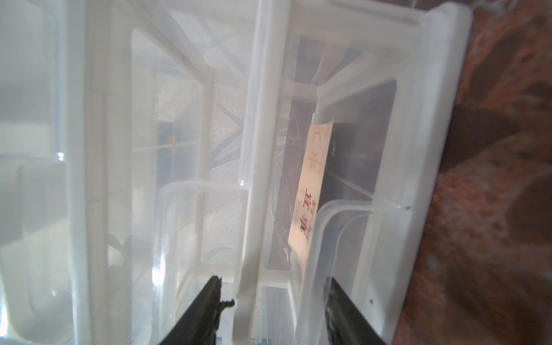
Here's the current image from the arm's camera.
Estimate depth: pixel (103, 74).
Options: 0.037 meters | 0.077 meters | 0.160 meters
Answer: 0.077 meters
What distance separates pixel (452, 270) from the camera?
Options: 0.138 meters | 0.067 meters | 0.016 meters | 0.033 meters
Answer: 0.067 meters
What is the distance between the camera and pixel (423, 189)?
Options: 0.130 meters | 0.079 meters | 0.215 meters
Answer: 0.079 meters
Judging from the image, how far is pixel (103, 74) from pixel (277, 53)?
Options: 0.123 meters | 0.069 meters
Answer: 0.069 meters
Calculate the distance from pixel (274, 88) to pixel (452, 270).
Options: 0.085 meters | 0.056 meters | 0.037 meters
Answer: 0.085 meters
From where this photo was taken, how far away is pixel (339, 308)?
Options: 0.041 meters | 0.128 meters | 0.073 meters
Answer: 0.073 meters
